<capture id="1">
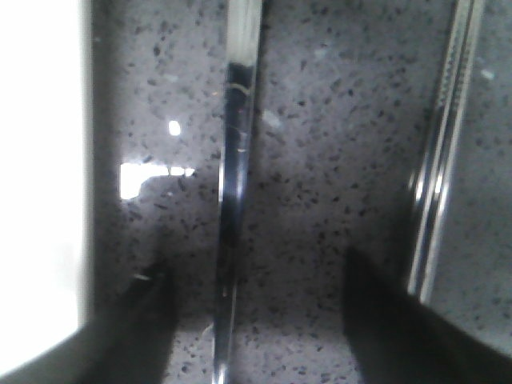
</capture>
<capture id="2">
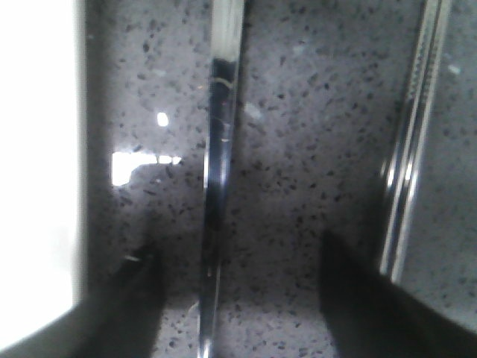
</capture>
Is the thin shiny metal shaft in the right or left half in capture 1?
Right

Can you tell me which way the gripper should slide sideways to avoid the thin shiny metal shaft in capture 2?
Left

